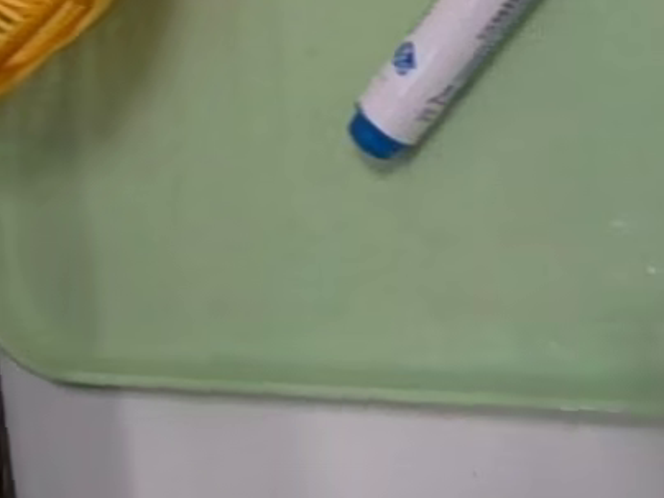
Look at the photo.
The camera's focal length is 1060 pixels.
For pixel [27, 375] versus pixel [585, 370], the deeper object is pixel [27, 375].
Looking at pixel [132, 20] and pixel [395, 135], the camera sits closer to pixel [395, 135].
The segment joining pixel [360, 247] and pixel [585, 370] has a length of 6 centimeters.
